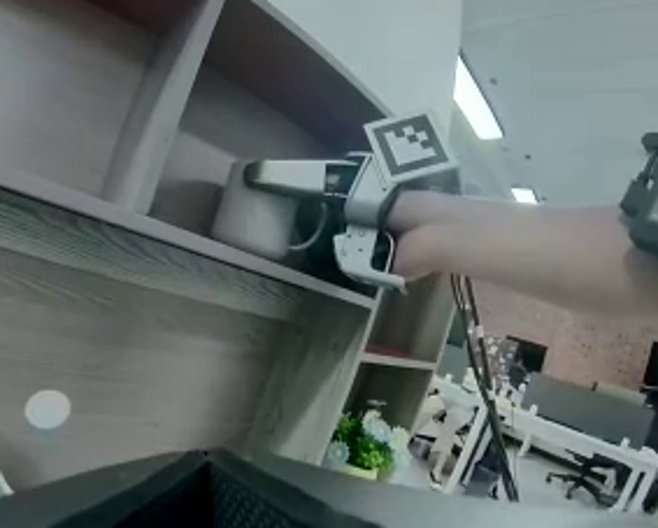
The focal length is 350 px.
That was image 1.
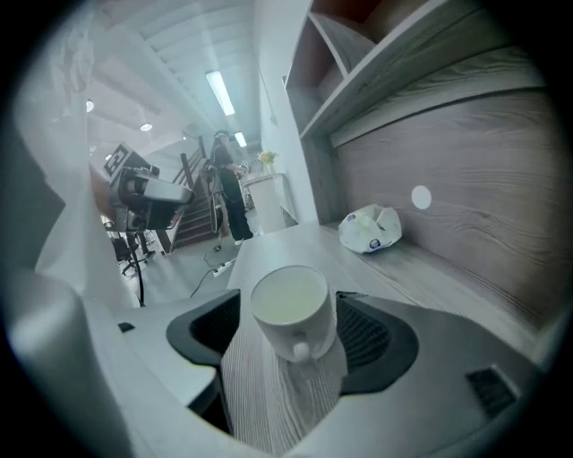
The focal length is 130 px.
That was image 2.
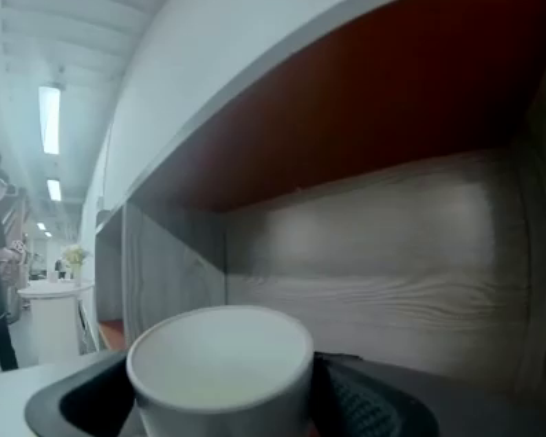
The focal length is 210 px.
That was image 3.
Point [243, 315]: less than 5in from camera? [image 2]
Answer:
No
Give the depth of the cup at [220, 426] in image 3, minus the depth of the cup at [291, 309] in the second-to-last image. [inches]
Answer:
-2.2in
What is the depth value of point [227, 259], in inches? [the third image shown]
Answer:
10.6in
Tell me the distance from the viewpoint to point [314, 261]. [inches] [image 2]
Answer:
12.6in
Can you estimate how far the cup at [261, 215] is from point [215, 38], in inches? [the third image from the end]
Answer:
7.5in
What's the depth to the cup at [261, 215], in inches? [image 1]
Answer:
13.8in
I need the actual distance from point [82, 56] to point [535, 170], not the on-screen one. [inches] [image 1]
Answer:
164.0in
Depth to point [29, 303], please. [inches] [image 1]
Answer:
10.2in
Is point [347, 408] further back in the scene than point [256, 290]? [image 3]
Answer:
No
